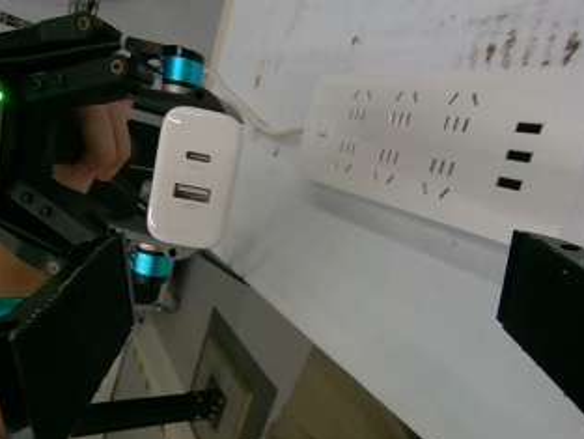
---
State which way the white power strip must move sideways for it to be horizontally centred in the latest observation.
left
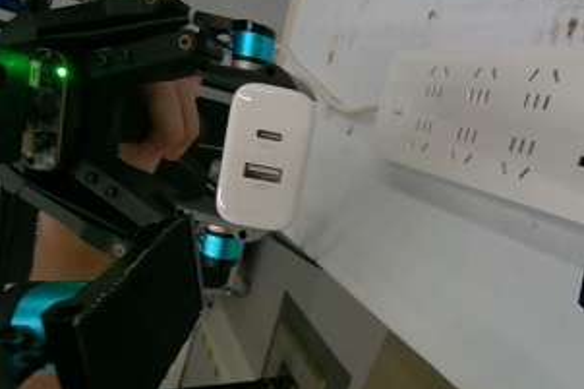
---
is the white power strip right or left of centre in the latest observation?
right
